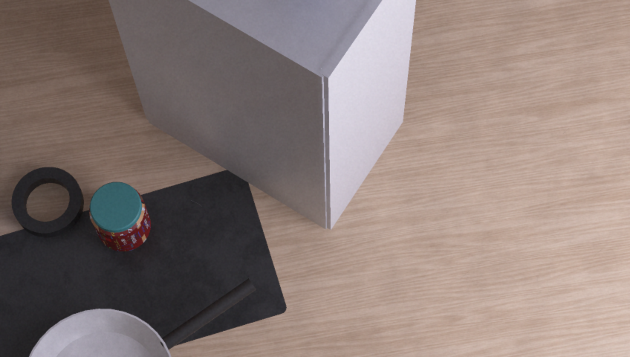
What is the depth value of the jar @ column 119, row 216? Give it in feet.
Answer:
I'd estimate 7.7 feet.
What is the depth value of pixel column 368, row 255? Give it in feet.
Answer:
Maybe 7.9 feet.
Estimate how far from the lens pixel column 48, row 335 is. Give it in feet.
Answer:
Roughly 7.7 feet from the viewpoint.
